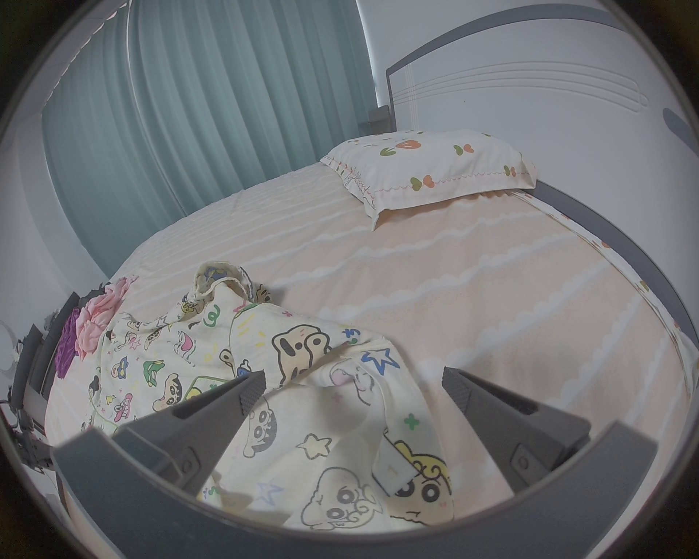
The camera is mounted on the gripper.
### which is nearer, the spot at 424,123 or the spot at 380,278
The spot at 380,278

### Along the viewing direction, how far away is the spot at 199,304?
Around 0.198 m

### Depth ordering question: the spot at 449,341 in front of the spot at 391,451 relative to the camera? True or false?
False

